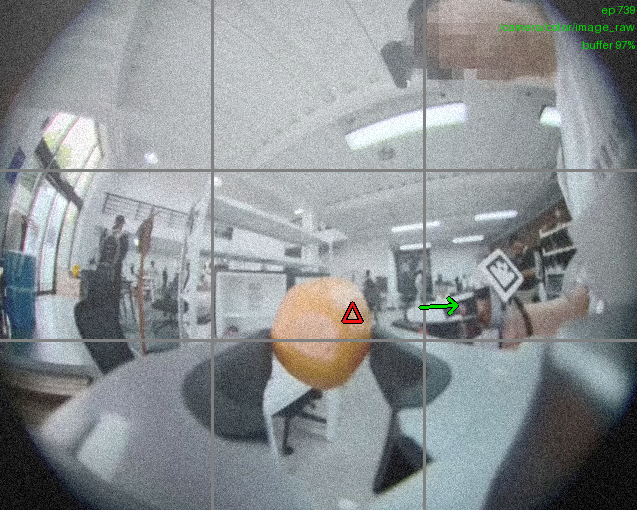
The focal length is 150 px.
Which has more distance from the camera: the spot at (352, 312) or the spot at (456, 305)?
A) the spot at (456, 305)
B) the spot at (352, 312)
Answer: A
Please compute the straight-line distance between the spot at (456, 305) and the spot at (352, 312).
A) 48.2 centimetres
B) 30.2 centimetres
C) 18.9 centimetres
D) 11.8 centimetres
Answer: C
